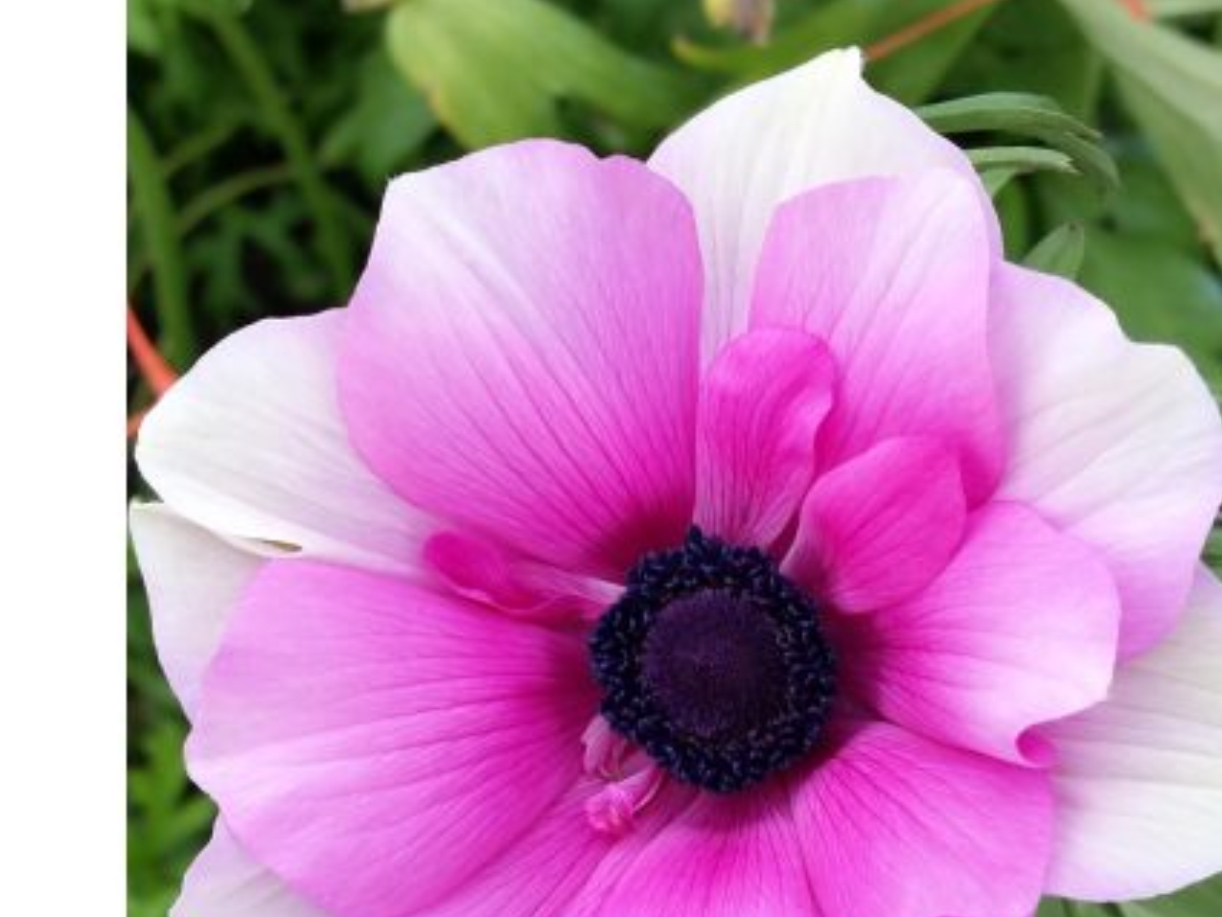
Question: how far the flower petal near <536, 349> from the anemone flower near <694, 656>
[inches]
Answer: 1.1in

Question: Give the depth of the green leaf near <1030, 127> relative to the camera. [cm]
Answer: 22.6cm

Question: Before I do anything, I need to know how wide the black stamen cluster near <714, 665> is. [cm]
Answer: 1.9cm

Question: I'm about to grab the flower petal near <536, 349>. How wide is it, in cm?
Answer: 2.7cm

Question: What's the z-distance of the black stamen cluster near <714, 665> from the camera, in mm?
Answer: 216mm

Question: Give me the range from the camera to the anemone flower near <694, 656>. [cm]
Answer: 21.6cm

